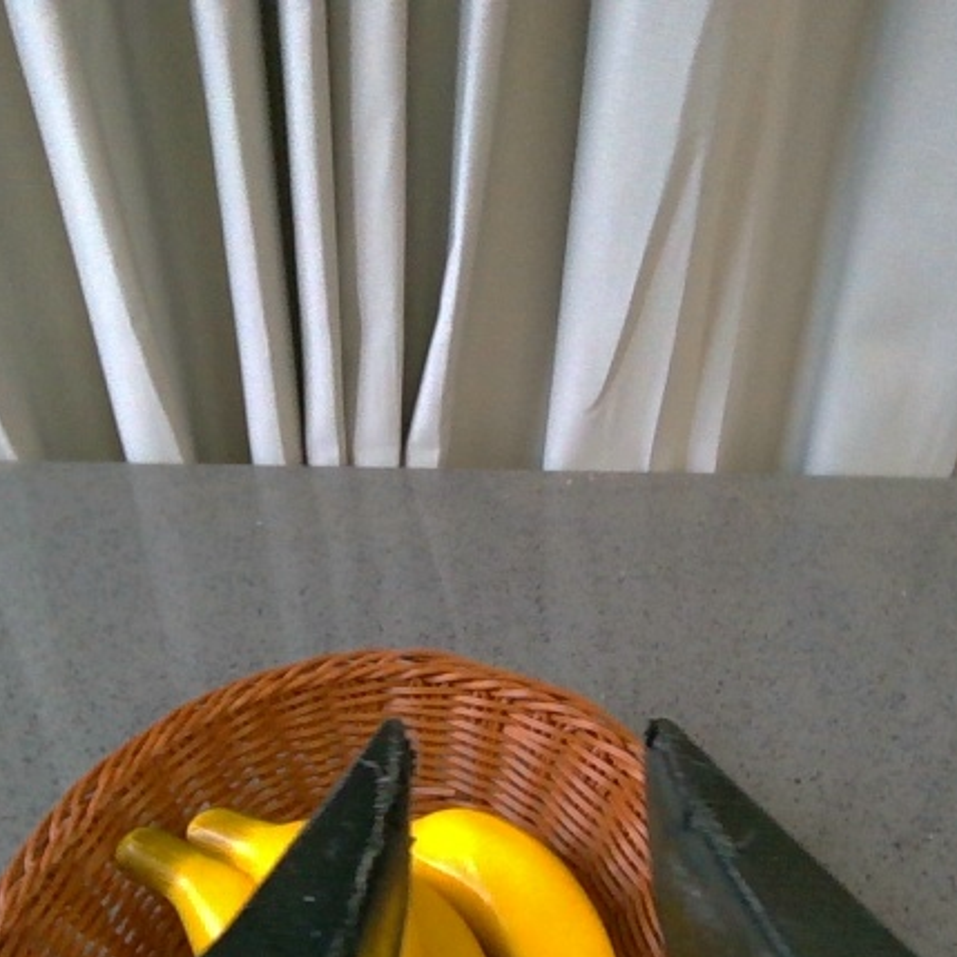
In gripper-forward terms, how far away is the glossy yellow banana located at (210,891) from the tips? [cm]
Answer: 11.2 cm
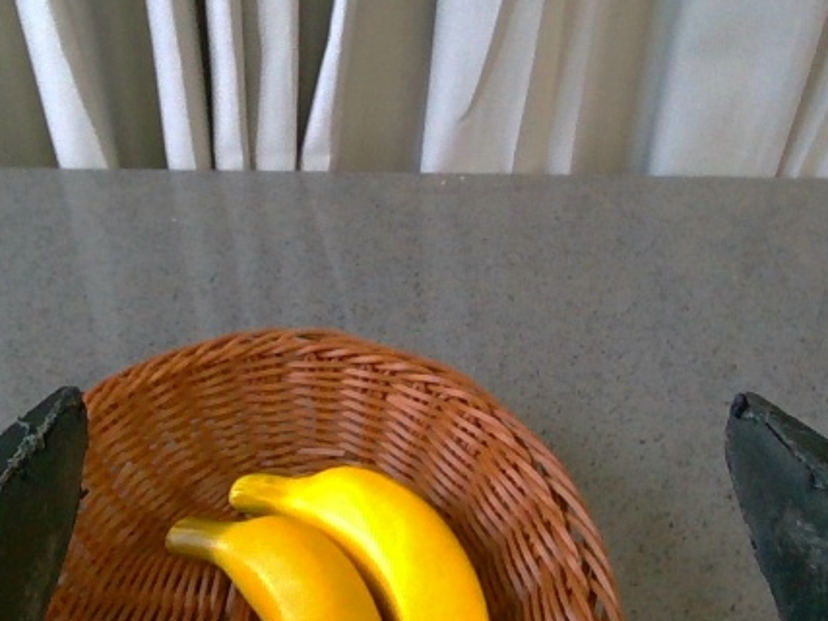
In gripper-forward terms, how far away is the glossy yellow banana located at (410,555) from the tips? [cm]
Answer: 11.1 cm
